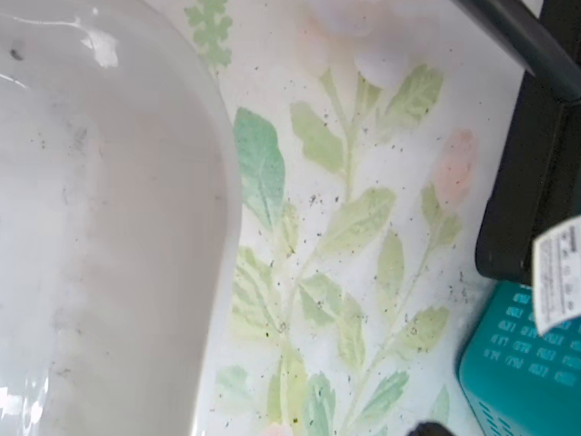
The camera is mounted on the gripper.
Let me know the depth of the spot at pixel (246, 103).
Close to 21.3 centimeters.
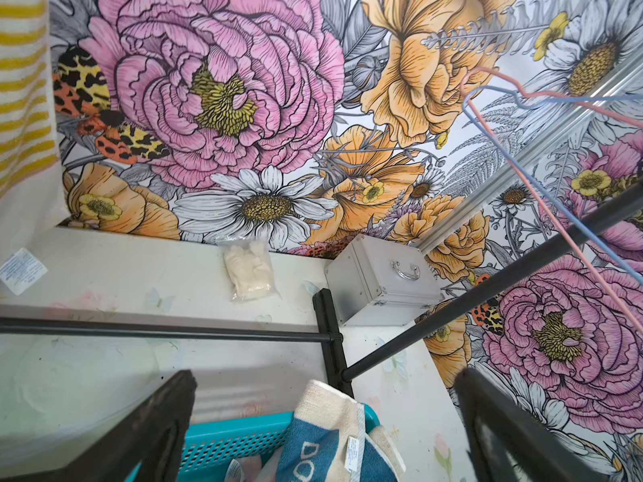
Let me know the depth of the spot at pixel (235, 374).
Close to 48.2 centimeters.
